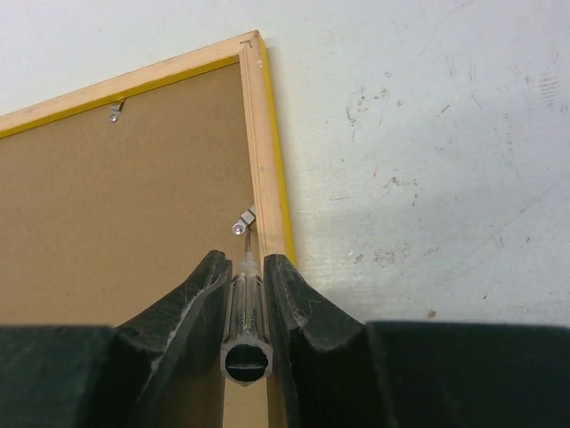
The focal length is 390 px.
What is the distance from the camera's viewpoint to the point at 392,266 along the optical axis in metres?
0.210

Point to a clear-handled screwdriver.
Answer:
(247,312)

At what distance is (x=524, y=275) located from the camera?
194mm

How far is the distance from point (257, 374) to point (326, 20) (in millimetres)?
240

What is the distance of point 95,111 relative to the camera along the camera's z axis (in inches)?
11.30

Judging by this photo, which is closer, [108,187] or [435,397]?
[435,397]

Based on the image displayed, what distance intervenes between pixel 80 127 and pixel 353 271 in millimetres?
230

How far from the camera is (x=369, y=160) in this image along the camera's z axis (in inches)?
9.04

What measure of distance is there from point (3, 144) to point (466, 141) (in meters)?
0.349

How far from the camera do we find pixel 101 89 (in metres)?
0.283

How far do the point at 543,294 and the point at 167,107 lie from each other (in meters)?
0.247

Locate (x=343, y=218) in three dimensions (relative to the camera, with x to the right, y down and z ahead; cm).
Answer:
(3.3, 0.3, 22.4)

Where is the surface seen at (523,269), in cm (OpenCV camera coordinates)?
(11.5, 2.7, 19.4)

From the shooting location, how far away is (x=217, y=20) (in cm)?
29.0

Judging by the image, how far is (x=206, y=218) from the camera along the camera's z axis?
0.780 feet

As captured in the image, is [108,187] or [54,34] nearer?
[108,187]

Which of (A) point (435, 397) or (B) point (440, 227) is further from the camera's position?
(B) point (440, 227)

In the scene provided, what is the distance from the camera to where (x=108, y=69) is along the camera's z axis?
30.7 cm
